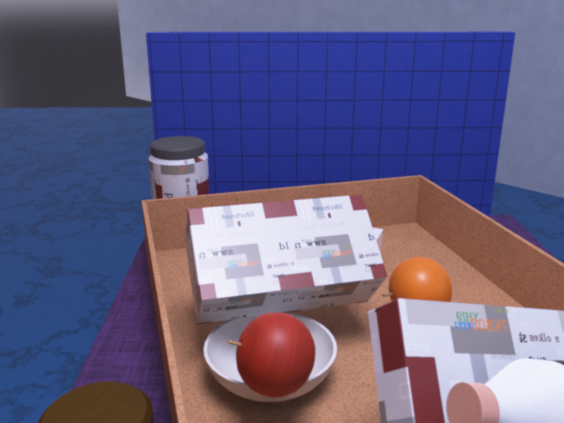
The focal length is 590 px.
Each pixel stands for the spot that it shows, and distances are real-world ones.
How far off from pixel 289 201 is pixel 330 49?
1.451 ft

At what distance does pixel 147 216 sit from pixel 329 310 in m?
0.247

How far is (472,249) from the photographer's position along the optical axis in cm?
74.7

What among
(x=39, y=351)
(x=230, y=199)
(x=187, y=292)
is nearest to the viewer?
(x=187, y=292)

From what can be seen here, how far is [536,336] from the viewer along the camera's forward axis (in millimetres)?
431

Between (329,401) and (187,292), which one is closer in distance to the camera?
(329,401)

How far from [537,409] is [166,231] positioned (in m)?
0.548

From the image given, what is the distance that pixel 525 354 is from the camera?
42.0 cm

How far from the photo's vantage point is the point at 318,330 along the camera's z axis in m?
0.559

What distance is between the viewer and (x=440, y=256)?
78.0 centimetres

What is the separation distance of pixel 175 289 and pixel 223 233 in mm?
182

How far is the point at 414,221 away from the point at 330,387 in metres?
0.415

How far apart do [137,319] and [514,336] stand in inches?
15.30

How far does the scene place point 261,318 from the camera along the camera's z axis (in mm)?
455

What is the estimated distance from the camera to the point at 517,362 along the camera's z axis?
0.369 m

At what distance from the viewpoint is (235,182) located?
3.321 feet

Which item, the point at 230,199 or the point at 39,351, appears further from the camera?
the point at 39,351

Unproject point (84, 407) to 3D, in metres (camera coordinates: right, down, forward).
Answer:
(-0.152, 0.151, 0.456)

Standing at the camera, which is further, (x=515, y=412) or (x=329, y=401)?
(x=329, y=401)

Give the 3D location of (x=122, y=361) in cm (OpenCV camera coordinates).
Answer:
(-15.3, 14.4, 57.0)

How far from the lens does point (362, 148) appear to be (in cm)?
99.5

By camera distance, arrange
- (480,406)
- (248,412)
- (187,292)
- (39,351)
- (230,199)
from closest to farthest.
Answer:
(480,406), (248,412), (187,292), (230,199), (39,351)

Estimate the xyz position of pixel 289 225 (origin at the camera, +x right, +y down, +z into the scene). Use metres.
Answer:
(0.007, 0.014, 0.561)
